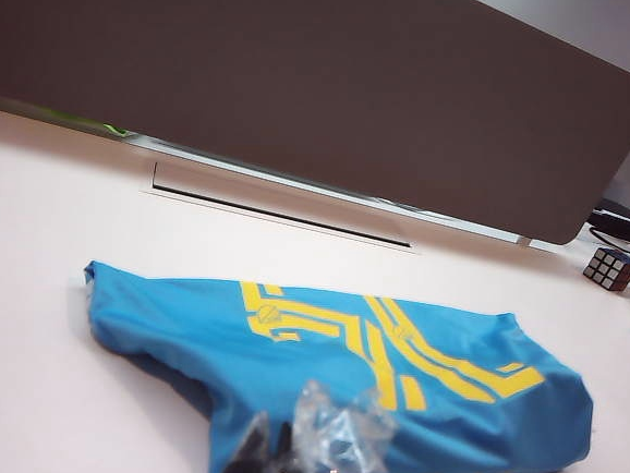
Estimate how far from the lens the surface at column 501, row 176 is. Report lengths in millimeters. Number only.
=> 842
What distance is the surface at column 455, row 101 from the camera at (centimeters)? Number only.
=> 76.1
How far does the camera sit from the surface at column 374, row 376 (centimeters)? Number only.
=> 36.4
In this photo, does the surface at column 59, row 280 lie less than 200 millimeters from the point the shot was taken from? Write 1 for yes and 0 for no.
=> 0
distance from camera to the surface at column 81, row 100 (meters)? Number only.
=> 0.690
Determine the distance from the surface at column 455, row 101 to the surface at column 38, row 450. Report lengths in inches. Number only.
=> 27.3
